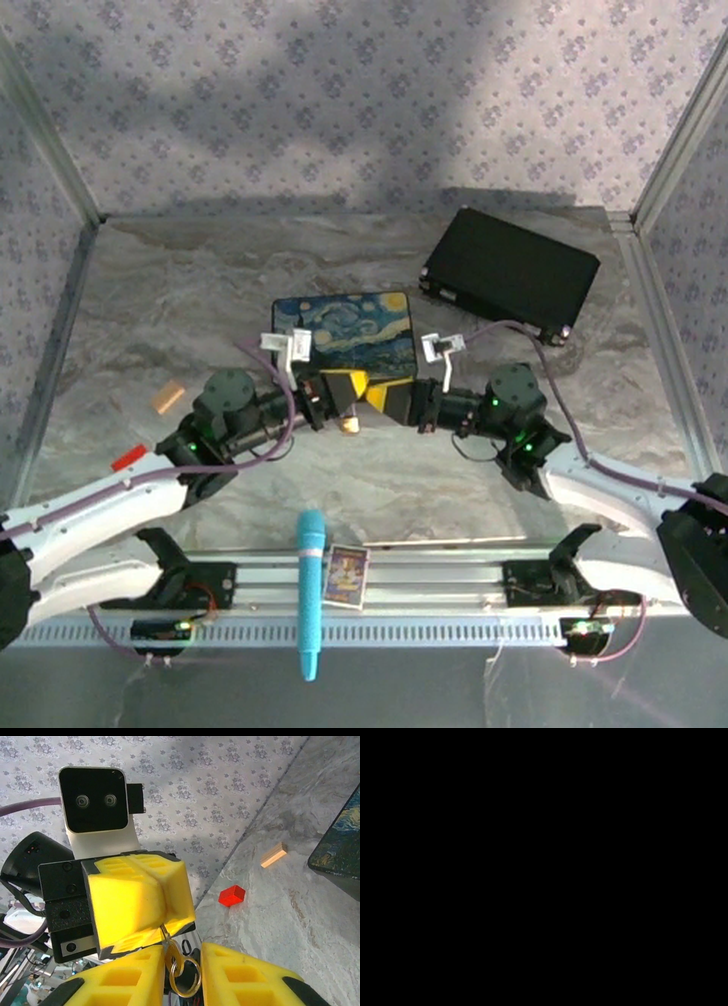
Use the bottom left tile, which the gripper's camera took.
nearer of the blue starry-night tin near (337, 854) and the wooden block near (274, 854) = the blue starry-night tin
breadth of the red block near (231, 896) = 4.0 centimeters
